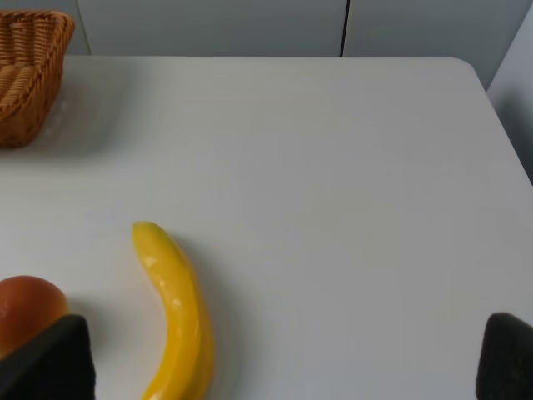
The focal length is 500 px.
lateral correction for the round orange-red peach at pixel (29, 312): Left.
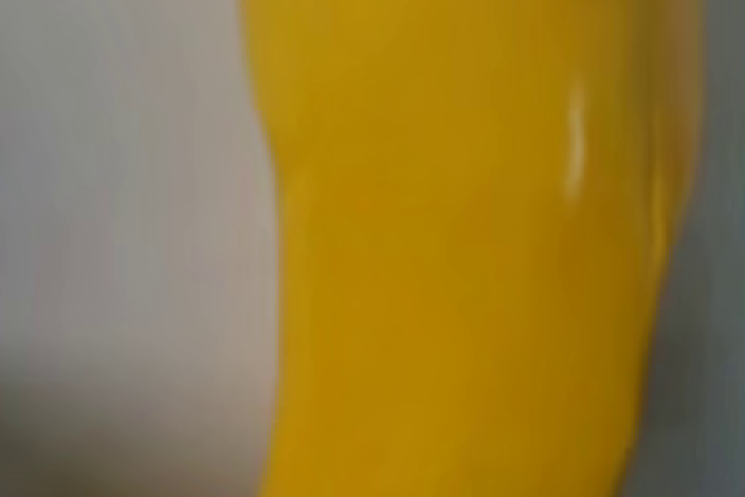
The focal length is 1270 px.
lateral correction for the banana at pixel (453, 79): Right.
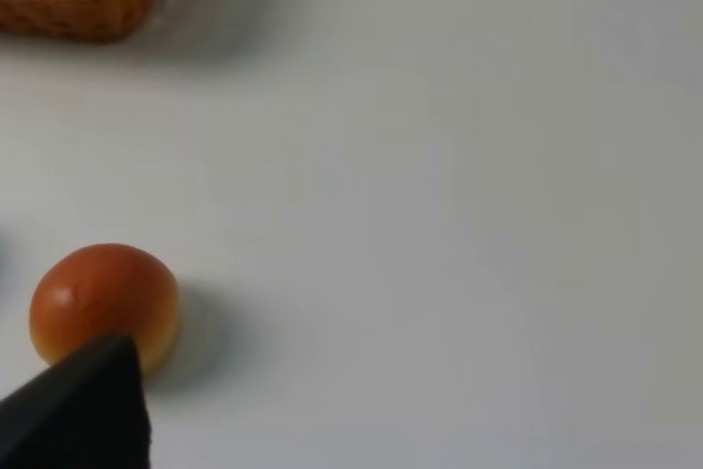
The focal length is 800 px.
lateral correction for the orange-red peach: Left.
